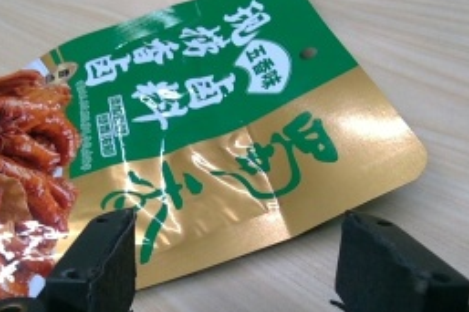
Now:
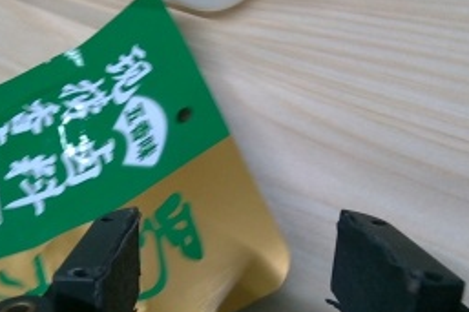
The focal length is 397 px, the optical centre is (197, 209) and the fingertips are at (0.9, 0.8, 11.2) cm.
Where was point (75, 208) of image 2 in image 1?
[199, 126]
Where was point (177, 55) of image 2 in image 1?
[298, 8]
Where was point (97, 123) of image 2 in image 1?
[217, 60]
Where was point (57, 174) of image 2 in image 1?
[180, 98]
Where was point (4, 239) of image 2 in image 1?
[133, 146]
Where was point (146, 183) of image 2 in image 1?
[272, 106]
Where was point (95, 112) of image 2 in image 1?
[214, 52]
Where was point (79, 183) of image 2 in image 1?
[202, 107]
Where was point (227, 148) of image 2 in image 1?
[355, 76]
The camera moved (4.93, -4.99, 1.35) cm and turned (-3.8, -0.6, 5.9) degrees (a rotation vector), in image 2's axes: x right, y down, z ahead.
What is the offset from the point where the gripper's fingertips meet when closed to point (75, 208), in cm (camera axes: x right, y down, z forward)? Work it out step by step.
In image 1: (199, 126)
Lens distortion: small
Without the rotation = (199, 126) rotated by (3.8, 0.6, -5.9) degrees = (193, 98)
Shift in x = 193 − 75 = 118 px
Pixels from centre = 193 − 197 = -4 px
Depth = (focal length × move right − pixels from centre × move ahead) / shift = (397 × 4.93 − (-4) × 1.35) / 118 = (1957.21 − (-5.4)) / 118 = 1962.61 / 118 = 16.6 cm
Right of the camera = (x − centre x) × depth / focal length = (75 − 197) × 16.6 / 397 = -5.1 cm
Down from the camera = (y − centre y) × depth / focal length = (208 − 209) × 16.6 / 397 = 0.0 cm
Offset = (right, down, depth) − fingertips = (-5.1, 0.0, 16.6) − (0.9, 0.8, 11.2) = (-6.0, -0.8, 5.4) cm
Would the fingertips close on that exact spot? no
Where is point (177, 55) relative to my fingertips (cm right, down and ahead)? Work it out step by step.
In image 1: (298, 8)
Lens distortion: small
Without the rotation = (298, 8) rotated by (3.8, 0.6, -5.9) degrees = (283, -37)
Shift in x = 283 − 177 = 106 px
Pixels from centre = 283 − 197 = 86 px
Depth = (focal length × move right − pixels from centre × move ahead) / shift = (397 × 4.93 − 86 × 1.35) / 106 = (1957.21 − 116.1) / 106 = 1841.11 / 106 = 17.4 cm
Right of the camera = (x − centre x) × depth / focal length = (177 − 197) × 17.4 / 397 = -0.9 cm
Down from the camera = (y − centre y) × depth / focal length = (55 − 209) × 17.4 / 397 = -6.7 cm
Offset = (right, down, depth) − fingertips = (-0.9, -6.7, 17.4) − (0.9, 0.8, 11.2) = (-1.8, -7.5, 6.2) cm
Would the fingertips close on that exact spot? no
